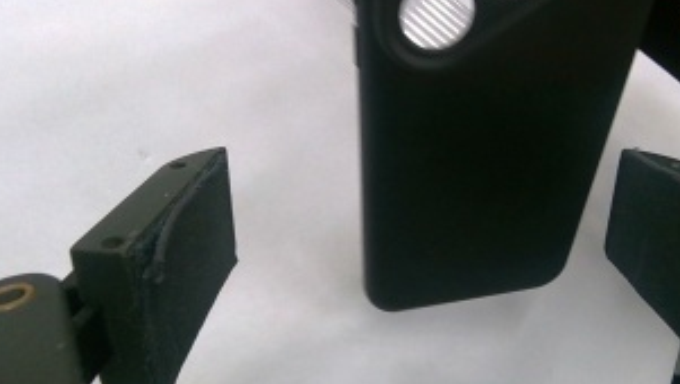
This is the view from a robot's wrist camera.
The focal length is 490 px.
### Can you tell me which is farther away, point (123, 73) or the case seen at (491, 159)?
My answer is point (123, 73).

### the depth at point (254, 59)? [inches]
Estimated at 10.2 inches.

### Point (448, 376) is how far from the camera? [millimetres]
About 203 millimetres.

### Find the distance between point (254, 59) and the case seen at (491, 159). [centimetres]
Estimated: 16.1 centimetres.

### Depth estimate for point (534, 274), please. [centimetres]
Estimated at 17.8 centimetres.

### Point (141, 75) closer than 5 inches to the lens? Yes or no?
No.

